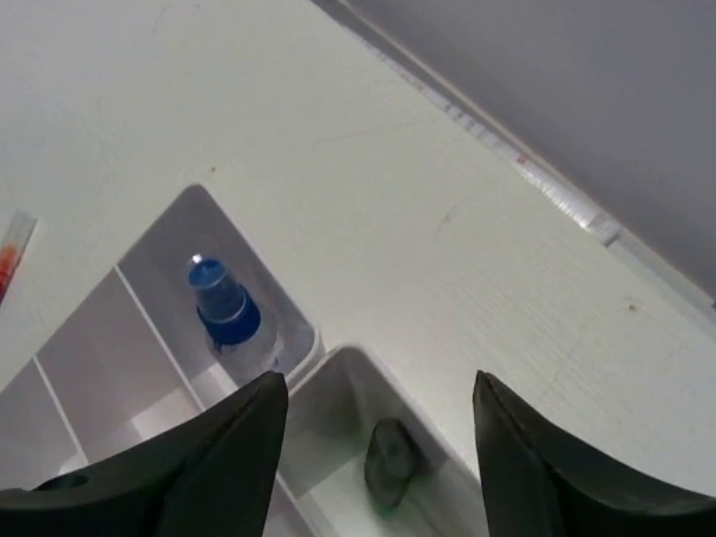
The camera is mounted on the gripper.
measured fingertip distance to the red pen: 33.9 centimeters.
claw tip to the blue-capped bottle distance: 10.0 centimeters.
